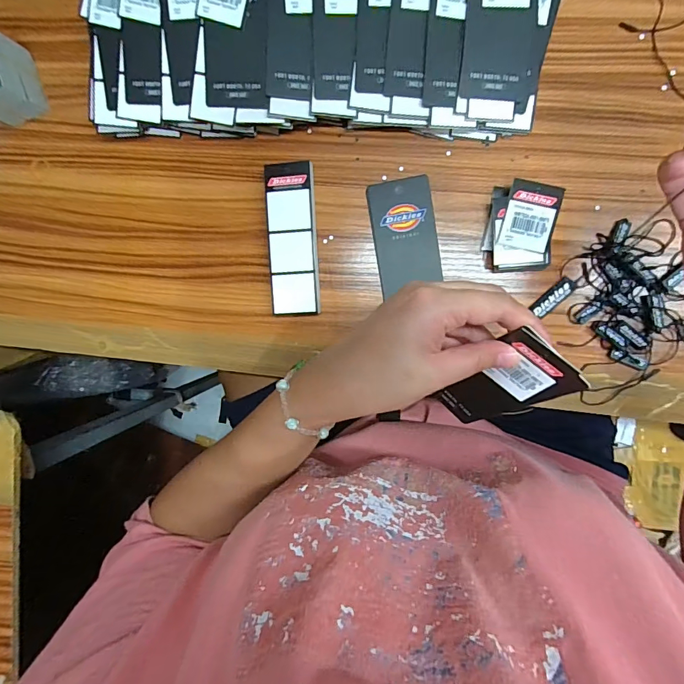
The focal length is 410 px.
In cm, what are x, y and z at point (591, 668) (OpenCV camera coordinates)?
(9.6, 12.6, 15.8)

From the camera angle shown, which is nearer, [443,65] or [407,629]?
[407,629]

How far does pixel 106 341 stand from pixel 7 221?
143mm

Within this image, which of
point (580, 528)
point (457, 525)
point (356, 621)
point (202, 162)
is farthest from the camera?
point (202, 162)

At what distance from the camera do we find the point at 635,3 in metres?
0.300

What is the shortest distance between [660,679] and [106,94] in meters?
0.475

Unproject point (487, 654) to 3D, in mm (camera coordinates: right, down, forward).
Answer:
(58, 124, 162)

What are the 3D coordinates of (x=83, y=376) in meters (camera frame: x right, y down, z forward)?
(-0.359, 0.049, 0.568)

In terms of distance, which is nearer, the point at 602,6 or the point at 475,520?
the point at 475,520

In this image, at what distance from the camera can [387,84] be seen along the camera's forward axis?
305 millimetres

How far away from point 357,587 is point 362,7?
14.75 inches

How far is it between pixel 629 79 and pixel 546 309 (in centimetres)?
22.2

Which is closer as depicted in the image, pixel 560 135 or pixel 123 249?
pixel 560 135

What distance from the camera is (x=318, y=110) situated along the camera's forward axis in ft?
1.028

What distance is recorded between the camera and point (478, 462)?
1.007 ft

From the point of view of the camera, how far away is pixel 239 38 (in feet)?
1.004

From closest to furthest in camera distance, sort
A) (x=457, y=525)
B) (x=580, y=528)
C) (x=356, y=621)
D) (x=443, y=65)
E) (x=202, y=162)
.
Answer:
1. (x=356, y=621)
2. (x=580, y=528)
3. (x=457, y=525)
4. (x=443, y=65)
5. (x=202, y=162)

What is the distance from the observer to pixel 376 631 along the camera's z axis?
6.92 inches

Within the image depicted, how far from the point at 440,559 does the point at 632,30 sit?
1.280ft

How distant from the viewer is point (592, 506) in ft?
0.745

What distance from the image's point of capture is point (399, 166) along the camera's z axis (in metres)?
0.327

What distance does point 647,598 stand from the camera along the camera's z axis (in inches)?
6.95

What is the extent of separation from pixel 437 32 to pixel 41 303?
40.3 cm
